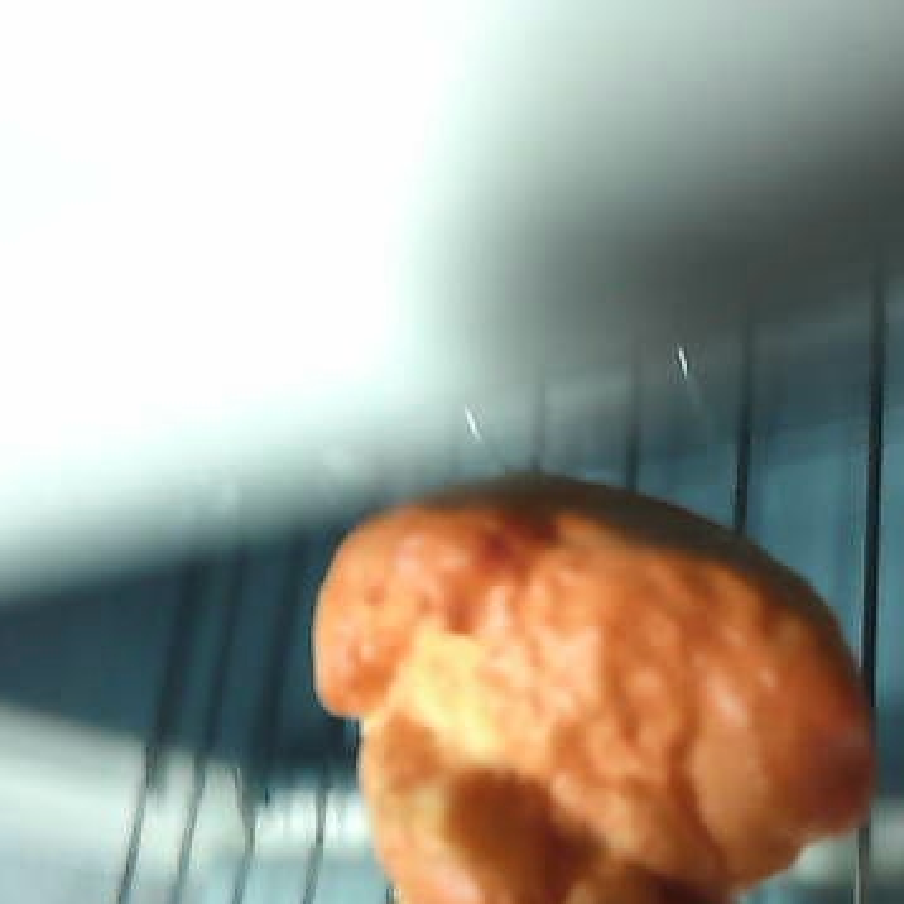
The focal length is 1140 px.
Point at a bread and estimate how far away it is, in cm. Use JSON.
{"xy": [614, 720], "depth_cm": 8.6}
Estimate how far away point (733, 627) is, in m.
0.091
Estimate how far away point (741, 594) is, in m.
0.094
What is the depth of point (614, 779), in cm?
8.5
